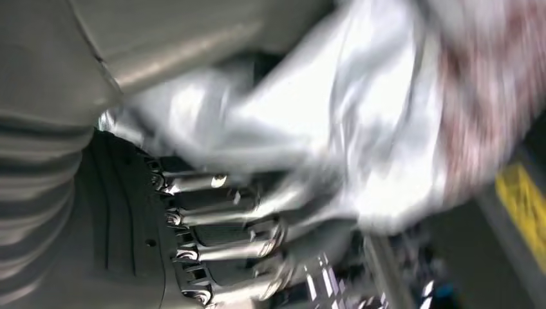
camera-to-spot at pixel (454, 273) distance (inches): 10
